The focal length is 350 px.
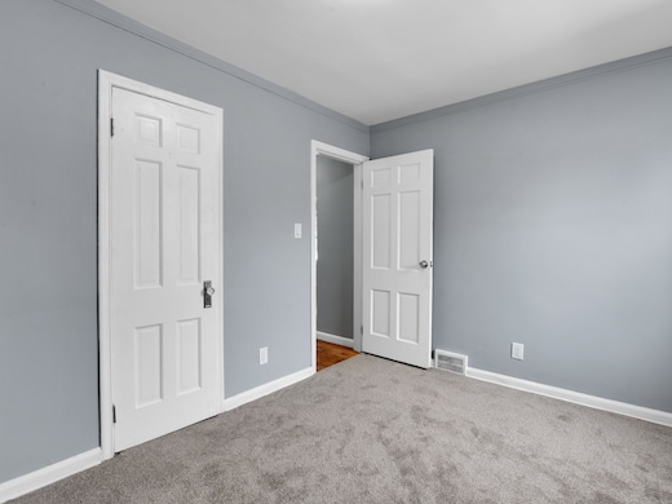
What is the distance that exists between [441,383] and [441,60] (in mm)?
2560

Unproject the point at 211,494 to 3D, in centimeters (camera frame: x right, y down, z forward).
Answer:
(-60, 117, 166)

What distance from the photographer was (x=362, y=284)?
3.87 m

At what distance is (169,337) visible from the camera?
2173 millimetres

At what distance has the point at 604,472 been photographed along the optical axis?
1910 millimetres

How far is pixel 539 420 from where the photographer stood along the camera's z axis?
2463mm

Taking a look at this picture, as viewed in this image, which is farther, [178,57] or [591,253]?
[591,253]

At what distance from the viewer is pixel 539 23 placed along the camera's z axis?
216cm

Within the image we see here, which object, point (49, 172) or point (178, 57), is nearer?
point (49, 172)

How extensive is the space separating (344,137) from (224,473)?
9.92ft

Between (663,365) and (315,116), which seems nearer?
(663,365)

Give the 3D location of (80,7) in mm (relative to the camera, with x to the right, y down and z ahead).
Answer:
(-1333, -1276, 1810)

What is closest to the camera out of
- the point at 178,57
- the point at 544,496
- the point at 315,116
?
the point at 544,496

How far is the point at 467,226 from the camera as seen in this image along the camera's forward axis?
3.32m

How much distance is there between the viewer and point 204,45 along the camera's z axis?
230 centimetres

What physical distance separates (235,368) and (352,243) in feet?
6.83

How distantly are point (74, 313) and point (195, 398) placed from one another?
94cm

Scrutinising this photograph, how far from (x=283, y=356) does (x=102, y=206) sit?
1774mm

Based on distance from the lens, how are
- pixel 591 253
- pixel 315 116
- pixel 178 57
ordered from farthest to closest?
pixel 315 116 → pixel 591 253 → pixel 178 57

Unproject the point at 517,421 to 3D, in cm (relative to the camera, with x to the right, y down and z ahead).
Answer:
(124, 116, 244)

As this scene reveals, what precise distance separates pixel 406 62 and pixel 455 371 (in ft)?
8.74

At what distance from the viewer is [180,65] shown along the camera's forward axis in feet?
7.42

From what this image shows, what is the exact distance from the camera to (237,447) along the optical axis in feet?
6.72
